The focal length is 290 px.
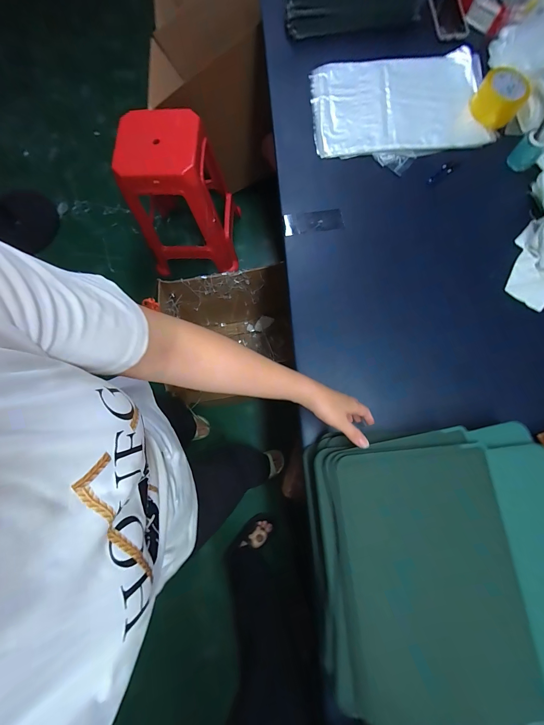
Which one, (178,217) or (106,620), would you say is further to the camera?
(178,217)

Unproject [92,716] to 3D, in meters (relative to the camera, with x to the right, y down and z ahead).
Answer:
(-0.112, 0.221, 0.183)

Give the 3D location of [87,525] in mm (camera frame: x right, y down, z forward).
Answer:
(-127, 112, 201)

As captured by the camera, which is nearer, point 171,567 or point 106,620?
point 106,620

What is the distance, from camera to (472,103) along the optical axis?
75.8 cm

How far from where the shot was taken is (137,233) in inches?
61.96

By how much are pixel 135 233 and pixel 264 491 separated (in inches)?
57.78

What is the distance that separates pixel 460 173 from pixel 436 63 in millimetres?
384

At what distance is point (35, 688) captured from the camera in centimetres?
15.5

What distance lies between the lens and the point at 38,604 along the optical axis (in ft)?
0.545

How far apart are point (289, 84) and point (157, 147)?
1.700 ft

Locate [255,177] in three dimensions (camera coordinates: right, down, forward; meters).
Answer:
(-0.087, -0.947, 1.498)

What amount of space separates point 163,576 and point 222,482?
77.0 centimetres

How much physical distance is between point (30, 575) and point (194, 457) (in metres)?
1.190

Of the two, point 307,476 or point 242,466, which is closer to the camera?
point 307,476

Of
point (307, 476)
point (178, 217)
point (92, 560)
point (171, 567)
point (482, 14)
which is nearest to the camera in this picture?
point (92, 560)

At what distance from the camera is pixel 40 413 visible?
0.183 metres

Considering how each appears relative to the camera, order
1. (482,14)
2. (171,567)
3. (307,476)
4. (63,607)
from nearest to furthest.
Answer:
(63,607)
(171,567)
(307,476)
(482,14)

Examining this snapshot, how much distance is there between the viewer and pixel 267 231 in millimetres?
1560

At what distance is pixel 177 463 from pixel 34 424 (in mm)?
316

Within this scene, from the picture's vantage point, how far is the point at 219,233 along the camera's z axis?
4.385ft

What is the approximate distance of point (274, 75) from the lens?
91.2 cm

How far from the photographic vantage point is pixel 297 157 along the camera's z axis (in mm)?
750
